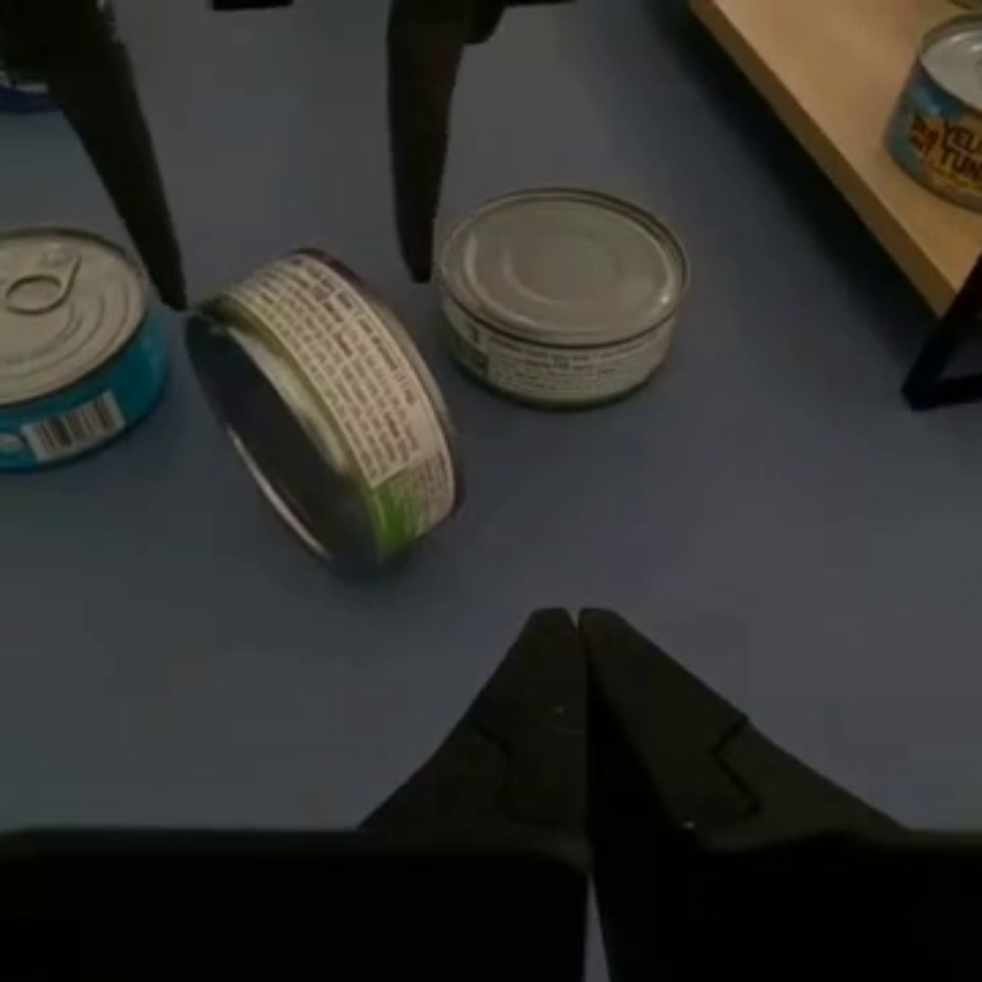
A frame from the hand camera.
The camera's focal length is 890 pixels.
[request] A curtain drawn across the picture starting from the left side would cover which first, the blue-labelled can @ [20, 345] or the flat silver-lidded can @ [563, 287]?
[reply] the blue-labelled can
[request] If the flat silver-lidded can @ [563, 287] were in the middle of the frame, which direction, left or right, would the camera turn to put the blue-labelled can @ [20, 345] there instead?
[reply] left
